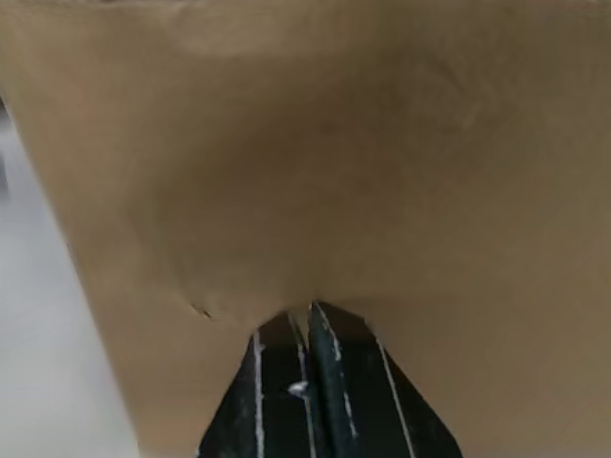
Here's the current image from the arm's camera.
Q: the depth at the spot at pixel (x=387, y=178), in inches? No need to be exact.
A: Roughly 3 in.
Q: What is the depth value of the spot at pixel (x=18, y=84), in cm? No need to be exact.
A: 7 cm.
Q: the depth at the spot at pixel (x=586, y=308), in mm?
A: The depth is 92 mm.
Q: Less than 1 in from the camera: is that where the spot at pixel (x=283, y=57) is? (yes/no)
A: No.
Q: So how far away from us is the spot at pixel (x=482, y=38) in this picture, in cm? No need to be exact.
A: 6 cm.
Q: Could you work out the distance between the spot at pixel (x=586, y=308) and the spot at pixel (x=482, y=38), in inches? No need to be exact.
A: Around 2 in, point to point.
